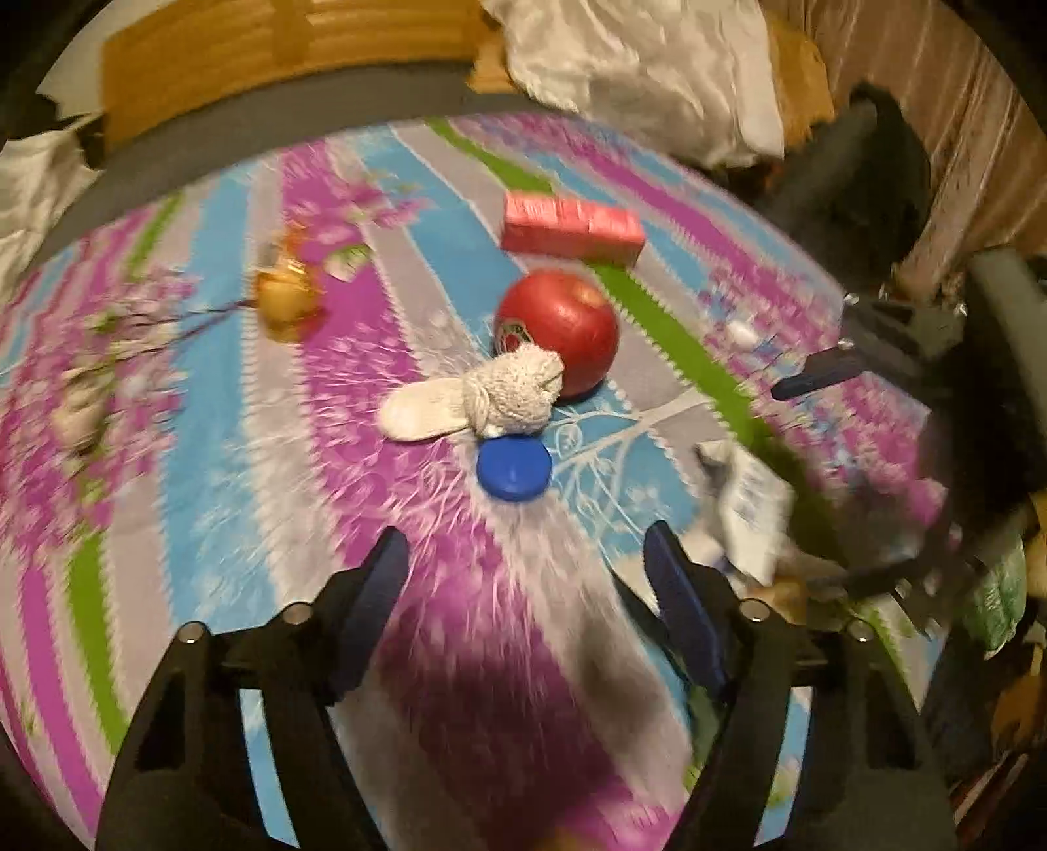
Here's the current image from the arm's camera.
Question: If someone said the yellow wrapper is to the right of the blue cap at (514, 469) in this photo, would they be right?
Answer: no

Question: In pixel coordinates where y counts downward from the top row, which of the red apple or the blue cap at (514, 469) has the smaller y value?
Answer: the red apple

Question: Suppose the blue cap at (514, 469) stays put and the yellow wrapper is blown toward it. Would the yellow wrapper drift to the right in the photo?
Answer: yes

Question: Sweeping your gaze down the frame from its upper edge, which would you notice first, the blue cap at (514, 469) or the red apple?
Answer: the red apple

